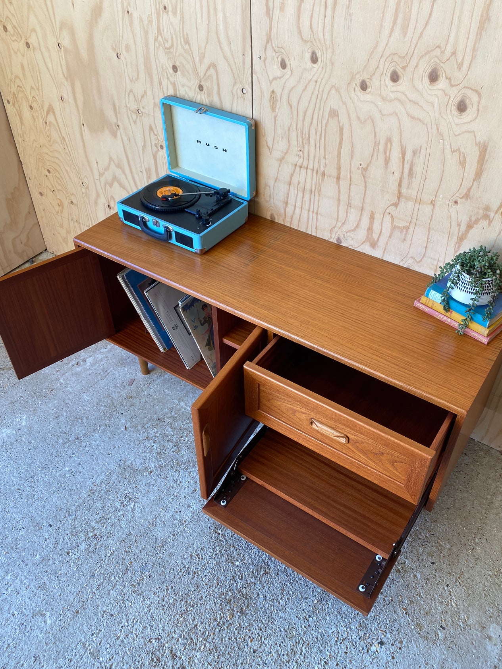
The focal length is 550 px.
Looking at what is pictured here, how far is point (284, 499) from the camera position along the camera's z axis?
4.41ft

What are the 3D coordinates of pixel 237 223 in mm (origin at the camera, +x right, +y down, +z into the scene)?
(-37, -310, 1523)

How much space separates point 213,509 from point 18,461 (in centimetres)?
69

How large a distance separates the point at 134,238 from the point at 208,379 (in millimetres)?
466

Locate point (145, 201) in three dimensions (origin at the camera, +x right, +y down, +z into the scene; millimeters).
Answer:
(-286, -362, 1488)

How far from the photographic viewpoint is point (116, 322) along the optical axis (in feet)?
5.91

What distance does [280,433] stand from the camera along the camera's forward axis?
1.44 m

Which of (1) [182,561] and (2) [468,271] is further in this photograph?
(1) [182,561]

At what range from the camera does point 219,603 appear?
1328 millimetres

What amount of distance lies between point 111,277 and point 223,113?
59 cm

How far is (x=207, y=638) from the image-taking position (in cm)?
127

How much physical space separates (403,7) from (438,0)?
7cm

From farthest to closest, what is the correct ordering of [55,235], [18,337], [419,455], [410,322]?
1. [55,235]
2. [18,337]
3. [410,322]
4. [419,455]

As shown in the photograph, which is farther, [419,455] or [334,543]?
[334,543]

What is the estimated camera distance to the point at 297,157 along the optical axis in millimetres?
1415

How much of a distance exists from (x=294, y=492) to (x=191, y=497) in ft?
1.25

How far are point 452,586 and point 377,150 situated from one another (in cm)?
108

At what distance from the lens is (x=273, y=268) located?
1.40 meters

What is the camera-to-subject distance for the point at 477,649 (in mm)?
1240

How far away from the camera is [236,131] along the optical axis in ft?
4.74

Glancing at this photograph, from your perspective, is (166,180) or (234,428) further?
(166,180)

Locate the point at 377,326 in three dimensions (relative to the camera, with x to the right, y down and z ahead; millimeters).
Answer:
(289, -18, 1237)

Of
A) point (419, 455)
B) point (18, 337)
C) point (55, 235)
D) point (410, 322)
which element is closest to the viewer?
point (419, 455)
